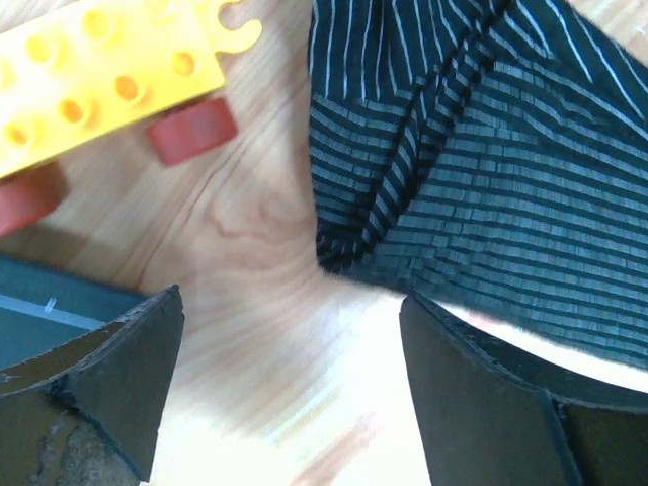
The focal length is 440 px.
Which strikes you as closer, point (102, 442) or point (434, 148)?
point (102, 442)

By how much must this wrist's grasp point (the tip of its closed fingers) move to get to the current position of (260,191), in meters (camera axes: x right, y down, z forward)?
(-0.011, -0.037, 0.005)

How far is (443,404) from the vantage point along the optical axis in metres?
0.108

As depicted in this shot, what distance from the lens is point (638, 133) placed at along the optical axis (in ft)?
0.514

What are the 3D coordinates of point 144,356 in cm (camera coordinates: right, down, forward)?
(-4.5, 2.9, 10.6)

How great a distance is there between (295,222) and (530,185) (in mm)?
83

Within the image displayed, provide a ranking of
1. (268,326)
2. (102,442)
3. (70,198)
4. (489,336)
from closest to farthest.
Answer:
(102,442) < (489,336) < (70,198) < (268,326)

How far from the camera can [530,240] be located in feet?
0.533

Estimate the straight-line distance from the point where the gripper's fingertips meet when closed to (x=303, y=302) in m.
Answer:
0.019

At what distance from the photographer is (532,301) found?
170mm

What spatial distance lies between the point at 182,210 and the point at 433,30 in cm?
10.3

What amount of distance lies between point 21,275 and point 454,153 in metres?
0.146

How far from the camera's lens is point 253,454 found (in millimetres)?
186

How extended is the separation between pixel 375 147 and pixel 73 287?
10.9 centimetres

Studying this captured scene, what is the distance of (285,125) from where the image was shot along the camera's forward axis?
14.8cm

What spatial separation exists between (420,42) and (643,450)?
0.127 m

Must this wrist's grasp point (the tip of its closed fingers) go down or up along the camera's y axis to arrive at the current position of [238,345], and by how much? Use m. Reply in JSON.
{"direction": "down", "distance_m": 0.022}

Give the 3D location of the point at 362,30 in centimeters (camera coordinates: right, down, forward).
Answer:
(1.2, -6.8, 14.1)

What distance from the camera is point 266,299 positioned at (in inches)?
6.51

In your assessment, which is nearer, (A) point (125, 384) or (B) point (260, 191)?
(A) point (125, 384)

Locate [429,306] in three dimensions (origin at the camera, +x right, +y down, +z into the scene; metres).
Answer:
(0.030, 0.018, 0.129)

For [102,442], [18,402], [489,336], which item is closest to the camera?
[18,402]

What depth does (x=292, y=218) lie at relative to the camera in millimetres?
157

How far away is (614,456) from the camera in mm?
55

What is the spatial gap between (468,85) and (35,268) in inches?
6.02

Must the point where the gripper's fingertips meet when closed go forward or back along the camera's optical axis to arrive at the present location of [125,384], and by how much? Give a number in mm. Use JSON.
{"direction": "back", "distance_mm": 54}
